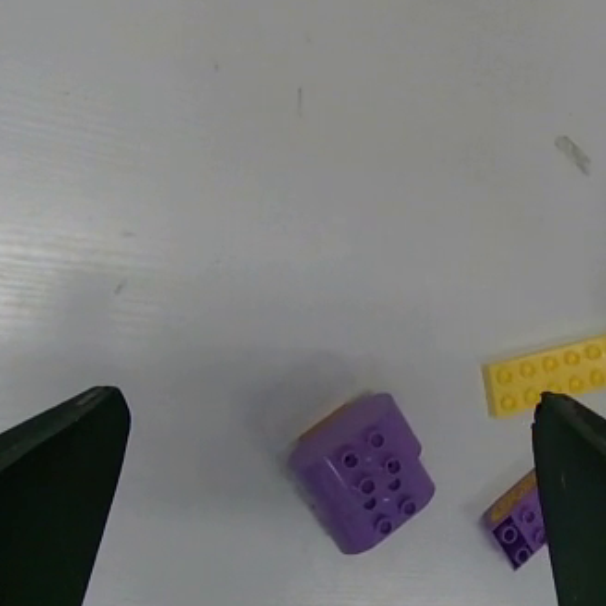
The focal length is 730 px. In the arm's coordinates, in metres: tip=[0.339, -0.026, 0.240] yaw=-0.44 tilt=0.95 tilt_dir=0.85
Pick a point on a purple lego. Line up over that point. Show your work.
Purple lego: at (357, 468)
Where the gripper would land: (173, 365)
Offset right in the image ≈ 0.079 m
Offset up in the image ≈ -0.047 m
Image right, in the arm's axes = (cos(yaw), sin(yaw)) = (cos(-0.44), sin(-0.44)) = (0.905, -0.426)
Image up, in the arm's axes = (-sin(yaw), cos(yaw)) = (0.426, 0.905)
Move = offset right × image right + offset up × image up = 0.079 × (0.905, -0.426) + (-0.047) × (0.426, 0.905) = (0.051, -0.076) m
New position = tip + move = (0.339, -0.026) + (0.051, -0.076) = (0.390, -0.102) m
Length of the move = √(0.051² + (-0.076)²) = 0.092 m
Lined up already (within 0.02 m)? 0.092 ≥ 0.02, so no
